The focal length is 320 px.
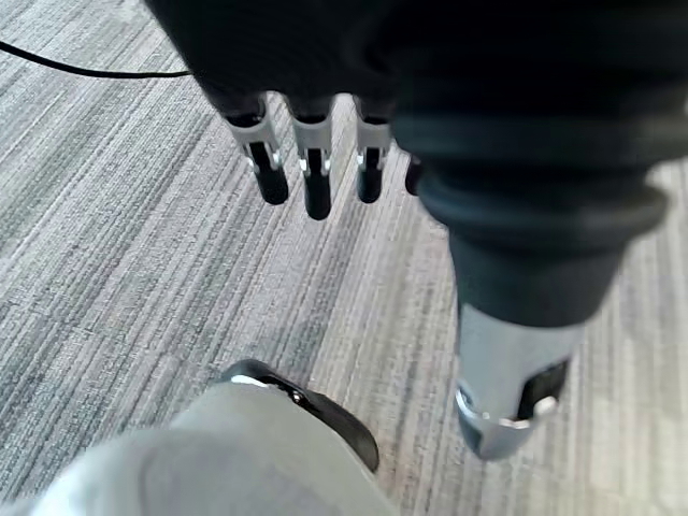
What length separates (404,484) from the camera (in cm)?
35.0

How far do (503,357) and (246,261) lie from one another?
37.9 centimetres

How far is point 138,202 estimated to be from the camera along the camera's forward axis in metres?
0.41

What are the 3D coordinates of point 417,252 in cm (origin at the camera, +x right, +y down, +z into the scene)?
(8.9, -2.2, 45.6)

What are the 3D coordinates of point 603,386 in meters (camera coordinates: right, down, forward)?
(0.333, 0.159, 0.436)

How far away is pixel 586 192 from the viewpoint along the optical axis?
4.7cm

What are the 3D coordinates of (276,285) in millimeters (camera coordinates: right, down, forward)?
(-96, 22, 402)

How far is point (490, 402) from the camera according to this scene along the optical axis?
0.07m

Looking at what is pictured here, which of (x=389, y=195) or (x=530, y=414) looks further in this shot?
(x=389, y=195)

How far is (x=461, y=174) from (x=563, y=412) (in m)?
0.48

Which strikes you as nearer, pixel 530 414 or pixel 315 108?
pixel 530 414

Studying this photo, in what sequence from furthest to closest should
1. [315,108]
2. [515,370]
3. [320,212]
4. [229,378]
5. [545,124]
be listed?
[229,378] > [320,212] > [315,108] > [515,370] > [545,124]

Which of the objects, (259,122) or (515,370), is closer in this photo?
(515,370)

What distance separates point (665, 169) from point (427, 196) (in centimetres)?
83.6

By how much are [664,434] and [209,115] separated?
771mm

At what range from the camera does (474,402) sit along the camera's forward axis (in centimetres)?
7.8

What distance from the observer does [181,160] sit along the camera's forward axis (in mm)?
442

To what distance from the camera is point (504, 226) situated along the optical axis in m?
0.05

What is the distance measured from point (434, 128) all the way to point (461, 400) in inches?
2.56

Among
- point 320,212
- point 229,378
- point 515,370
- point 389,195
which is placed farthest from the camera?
point 389,195

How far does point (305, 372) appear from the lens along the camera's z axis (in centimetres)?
37.2

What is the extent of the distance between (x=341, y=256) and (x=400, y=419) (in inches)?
8.29

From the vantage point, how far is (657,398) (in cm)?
44.6
